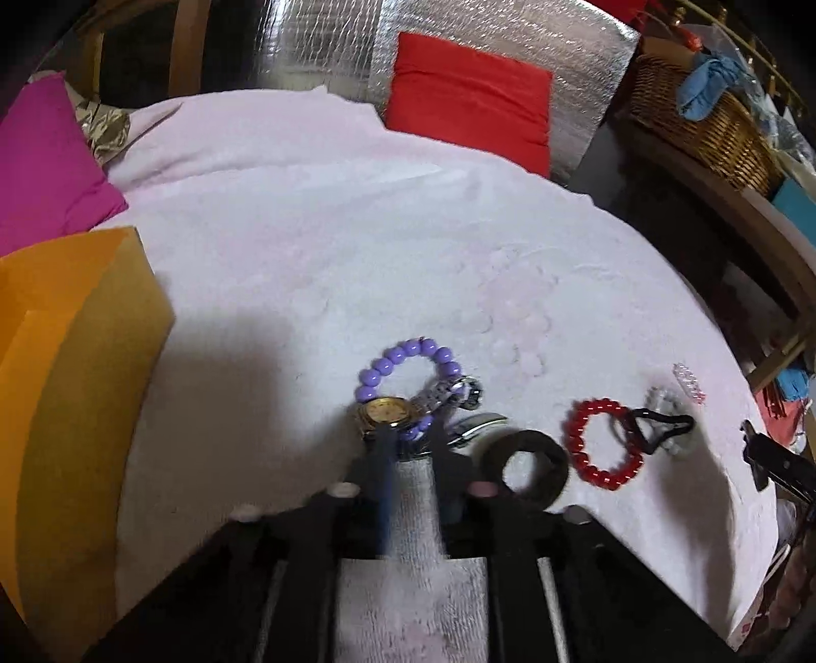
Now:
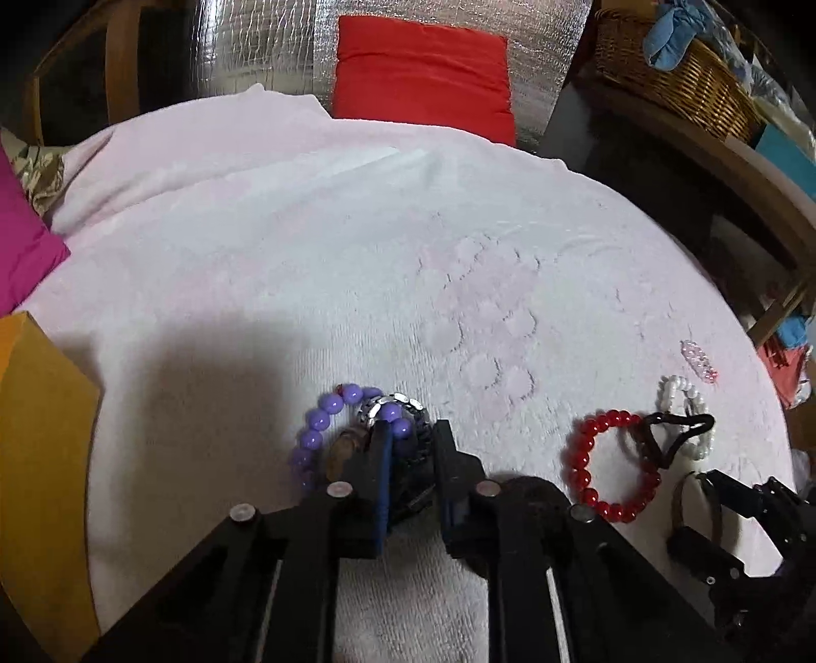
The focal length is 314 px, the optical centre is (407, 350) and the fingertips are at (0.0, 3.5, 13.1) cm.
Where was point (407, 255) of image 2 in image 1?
[447, 257]
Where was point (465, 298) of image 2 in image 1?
[495, 296]
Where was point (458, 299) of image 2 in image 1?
[489, 296]
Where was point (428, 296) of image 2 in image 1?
[464, 290]
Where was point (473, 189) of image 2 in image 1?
[506, 211]
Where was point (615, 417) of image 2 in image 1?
[607, 404]
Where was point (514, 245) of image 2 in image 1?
[538, 262]
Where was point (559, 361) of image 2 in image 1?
[566, 354]
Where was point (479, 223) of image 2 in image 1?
[509, 240]
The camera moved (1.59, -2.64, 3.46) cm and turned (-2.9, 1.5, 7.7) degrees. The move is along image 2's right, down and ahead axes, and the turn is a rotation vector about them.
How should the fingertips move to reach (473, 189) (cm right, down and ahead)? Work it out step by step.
Same point in image 1: (506, 211)
Lens distortion: too large to triangulate
Estimated depth ≈ 28.3 cm
Right of the camera ≈ 6.6 cm
Down from the camera ≈ -16.2 cm
From the fingertips = (right, down, depth) − fingertips = (6.6, -16.2, 28.3) − (0.0, 3.5, 13.1) = (6.6, -19.7, 15.2) cm
Between the fingers? no
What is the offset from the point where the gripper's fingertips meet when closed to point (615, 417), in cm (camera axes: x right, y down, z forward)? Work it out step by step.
Same point in image 1: (607, 404)
Lens distortion: too large to triangulate
Estimated depth ≈ 13.6 cm
Right of the camera ≈ 10.9 cm
Down from the camera ≈ 3.5 cm
From the fingertips = (right, down, depth) − fingertips = (10.9, 3.5, 13.6) − (0.0, 3.5, 13.1) = (10.9, 0.0, 0.5) cm
Between the fingers? no
